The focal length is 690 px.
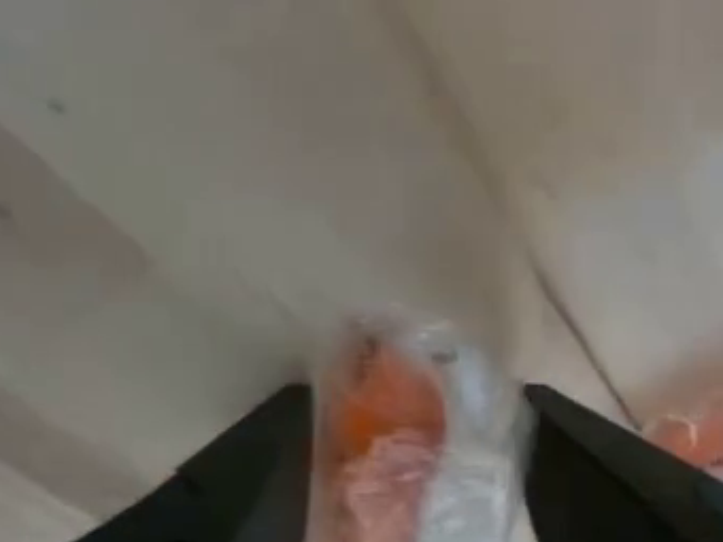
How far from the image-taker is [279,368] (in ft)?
0.34

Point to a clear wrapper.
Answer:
[392, 468]

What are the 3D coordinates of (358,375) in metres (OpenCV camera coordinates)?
(0.000, 0.015, 0.102)

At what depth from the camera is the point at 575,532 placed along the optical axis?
85 mm

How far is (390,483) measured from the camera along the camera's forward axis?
10.1cm

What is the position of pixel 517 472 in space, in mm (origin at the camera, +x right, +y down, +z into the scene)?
(24, 31, 105)

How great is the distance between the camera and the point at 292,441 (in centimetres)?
8.5

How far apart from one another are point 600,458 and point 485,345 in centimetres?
3.1

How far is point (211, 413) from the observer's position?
10.8 cm

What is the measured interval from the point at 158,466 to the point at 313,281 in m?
0.04

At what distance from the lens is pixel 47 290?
93mm

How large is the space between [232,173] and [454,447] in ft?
0.17

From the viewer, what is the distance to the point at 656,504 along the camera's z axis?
0.07 meters

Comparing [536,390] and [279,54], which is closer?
[279,54]

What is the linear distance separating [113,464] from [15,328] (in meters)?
0.03

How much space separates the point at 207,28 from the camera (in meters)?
0.08

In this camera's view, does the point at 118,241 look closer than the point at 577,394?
Yes
